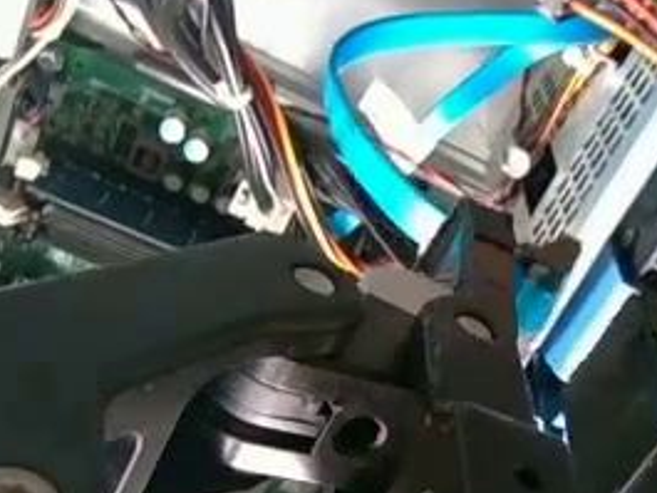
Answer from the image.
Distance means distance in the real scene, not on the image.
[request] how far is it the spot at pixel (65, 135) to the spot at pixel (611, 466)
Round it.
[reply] 26 centimeters
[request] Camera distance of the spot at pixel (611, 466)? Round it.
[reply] 12 centimeters
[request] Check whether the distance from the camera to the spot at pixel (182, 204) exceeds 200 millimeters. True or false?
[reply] true
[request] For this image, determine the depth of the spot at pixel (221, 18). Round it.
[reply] 27 centimeters
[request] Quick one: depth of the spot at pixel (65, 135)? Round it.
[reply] 35 centimeters
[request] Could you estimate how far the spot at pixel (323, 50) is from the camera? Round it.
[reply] 35 centimeters
